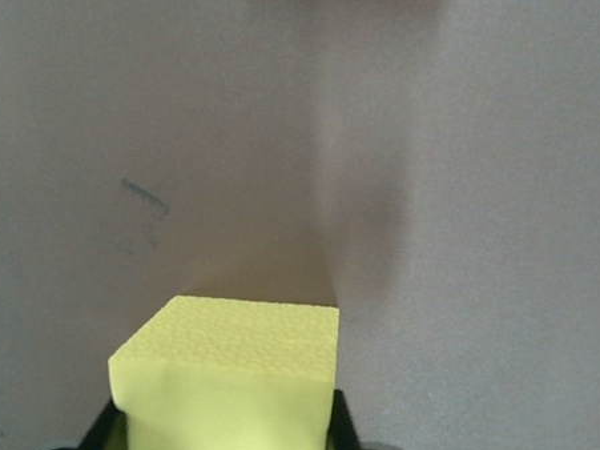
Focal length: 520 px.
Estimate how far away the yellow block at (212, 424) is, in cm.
13.3
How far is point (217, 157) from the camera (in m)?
0.179
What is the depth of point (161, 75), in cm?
17.7
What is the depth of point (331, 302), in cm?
18.3
